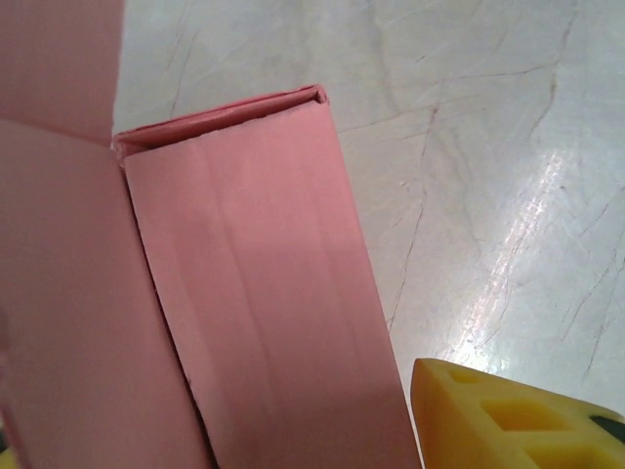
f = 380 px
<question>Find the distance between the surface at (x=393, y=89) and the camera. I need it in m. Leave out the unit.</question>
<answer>0.169</answer>
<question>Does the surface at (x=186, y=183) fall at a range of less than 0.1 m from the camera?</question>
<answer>Yes.</answer>
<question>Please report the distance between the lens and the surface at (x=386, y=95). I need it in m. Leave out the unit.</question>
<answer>0.169</answer>
